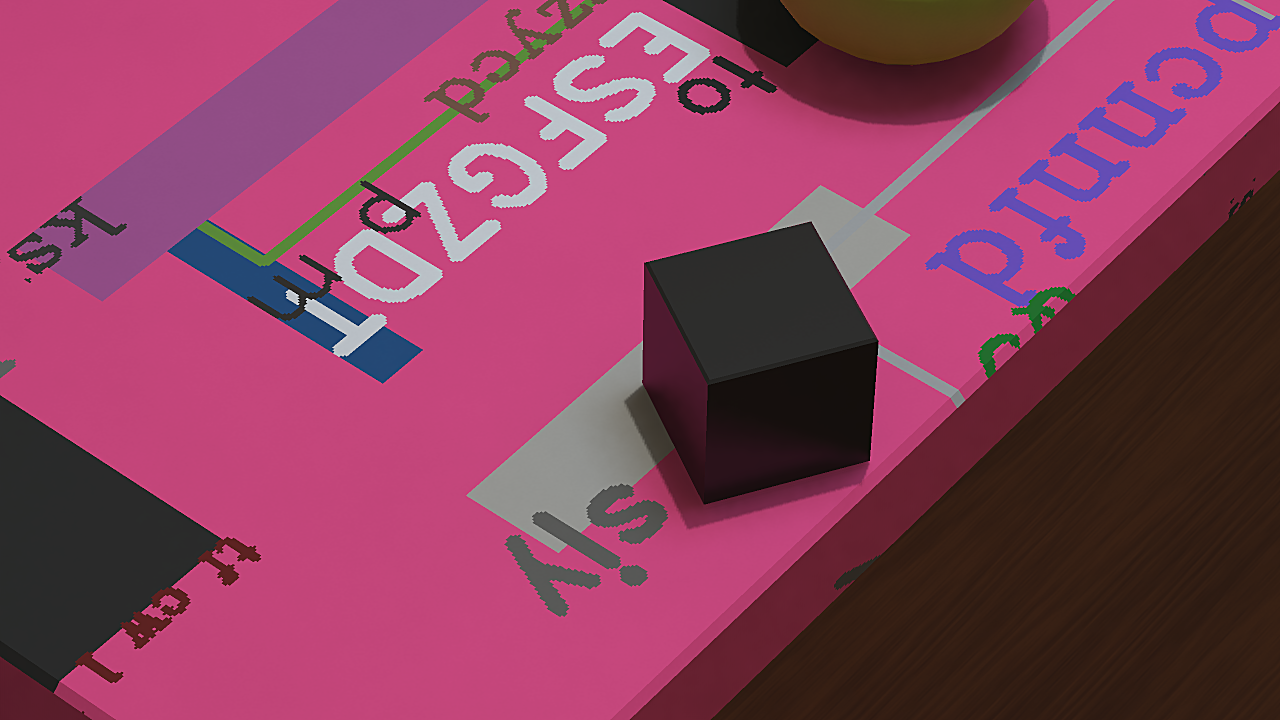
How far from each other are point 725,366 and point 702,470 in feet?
0.094

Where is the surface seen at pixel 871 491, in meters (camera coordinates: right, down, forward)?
(0.049, 0.028, 0.906)

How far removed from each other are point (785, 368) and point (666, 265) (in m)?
0.038

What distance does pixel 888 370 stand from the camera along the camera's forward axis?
3.044 feet

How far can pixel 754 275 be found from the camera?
2.933ft

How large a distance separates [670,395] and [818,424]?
33mm

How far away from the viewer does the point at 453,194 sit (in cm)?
96.5

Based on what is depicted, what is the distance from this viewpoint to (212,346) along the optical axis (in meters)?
0.931

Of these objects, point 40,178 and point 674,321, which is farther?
point 40,178

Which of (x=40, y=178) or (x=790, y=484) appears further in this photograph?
(x=40, y=178)

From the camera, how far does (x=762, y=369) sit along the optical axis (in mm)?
875

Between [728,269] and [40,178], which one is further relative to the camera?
[40,178]

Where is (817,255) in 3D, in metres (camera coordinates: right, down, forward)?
(0.038, -0.022, 0.898)

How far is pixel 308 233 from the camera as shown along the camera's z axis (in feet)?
3.135

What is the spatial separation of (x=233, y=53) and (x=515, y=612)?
0.610 ft

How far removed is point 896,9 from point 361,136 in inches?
4.99

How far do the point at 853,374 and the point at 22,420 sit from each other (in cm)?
18.0

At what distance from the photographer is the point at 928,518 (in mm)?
1730

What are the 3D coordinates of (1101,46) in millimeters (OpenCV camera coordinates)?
(109, -74, 1003)

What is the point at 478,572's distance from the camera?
88.6 cm

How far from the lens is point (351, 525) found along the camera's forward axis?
894mm
